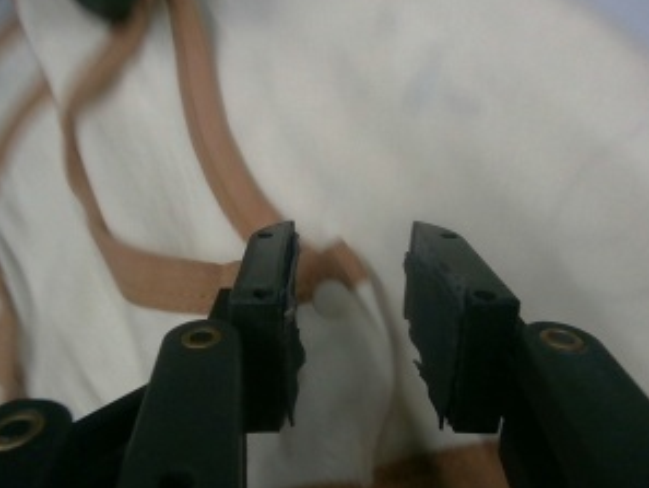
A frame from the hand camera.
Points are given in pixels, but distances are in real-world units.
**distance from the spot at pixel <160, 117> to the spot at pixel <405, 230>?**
3.4 inches.

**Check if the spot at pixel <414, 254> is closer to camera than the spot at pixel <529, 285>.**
Yes.

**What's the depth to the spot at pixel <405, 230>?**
5.0 inches.

